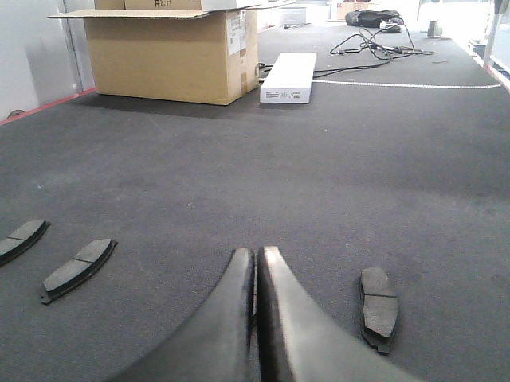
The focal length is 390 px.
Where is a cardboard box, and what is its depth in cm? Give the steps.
Location: (190, 56)
Edge pixels: (90, 56), (256, 57)
Size in pixels = sqrt((256 - 90)^2 + (57 - 56)^2) = 166 px
True size ≈ 50.2 cm
Distance from the camera = focal length * true size / size in pixels = 390 * 50.2 / 166 = 117.9 cm
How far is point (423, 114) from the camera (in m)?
0.985
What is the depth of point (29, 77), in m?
1.144
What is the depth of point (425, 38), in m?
2.187
